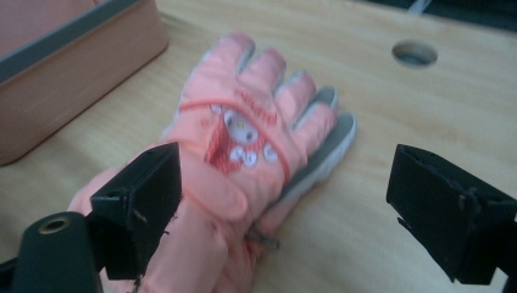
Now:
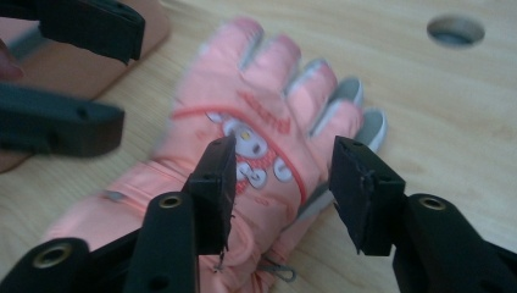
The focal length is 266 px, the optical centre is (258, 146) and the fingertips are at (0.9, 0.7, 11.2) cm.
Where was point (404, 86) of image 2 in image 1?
[372, 96]
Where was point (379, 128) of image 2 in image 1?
[350, 129]
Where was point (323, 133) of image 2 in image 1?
[304, 127]
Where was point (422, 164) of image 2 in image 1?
[387, 160]
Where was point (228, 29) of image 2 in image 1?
[227, 41]
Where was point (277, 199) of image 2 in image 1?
[266, 176]
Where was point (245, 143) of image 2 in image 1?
[240, 131]
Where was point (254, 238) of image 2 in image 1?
[247, 203]
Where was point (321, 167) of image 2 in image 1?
[301, 153]
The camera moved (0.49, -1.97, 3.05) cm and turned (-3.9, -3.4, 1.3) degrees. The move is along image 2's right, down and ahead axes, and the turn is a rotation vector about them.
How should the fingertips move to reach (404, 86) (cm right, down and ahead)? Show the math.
In image 1: (372, 96)
Lens distortion: small, but the shift is too small to rely on once the turn is undone
Depth ≈ 23.7 cm
Right of the camera = (x - centre x) · depth / focal length = (404 - 258) · 23.7 / 266 = 13.0 cm
Down from the camera = (y - centre y) · depth / focal length = (86 - 146) · 23.7 / 266 = -5.3 cm
From the fingertips = (right, down, depth) - fingertips = (13.0, -5.3, 23.7) - (0.9, 0.7, 11.2) = (12.1, -6.0, 12.5) cm
If I closed now, would that point be between the fingertips? no
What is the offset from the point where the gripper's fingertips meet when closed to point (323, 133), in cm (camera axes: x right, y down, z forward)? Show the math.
In image 1: (304, 127)
Lens distortion: small
With the camera's turn undone = (304, 127) rotated by (3.9, 3.4, -1.3) degrees = (320, 107)
Disparity in y = 107 - 133 = -26 px
Pixels from centre = 107 - 146 = -39 px
Depth = (focal length · move down - pixels from centre · move ahead) / disparity = (266 · (-1.97) - (-39) · 3.05) / (-26) = (-524.02 - (-118.95)) / (-26) = -405.07 / (-26) = 15.6 cm
Right of the camera = (x - centre x) · depth / focal length = (323 - 258) · 15.6 / 266 = 3.8 cm
Down from the camera = (y - centre y) · depth / focal length = (133 - 146) · 15.6 / 266 = -0.8 cm
From the fingertips = (right, down, depth) - fingertips = (3.8, -0.8, 15.6) - (0.9, 0.7, 11.2) = (2.9, -1.5, 4.4) cm
If I closed now, would that point be between the fingertips? no
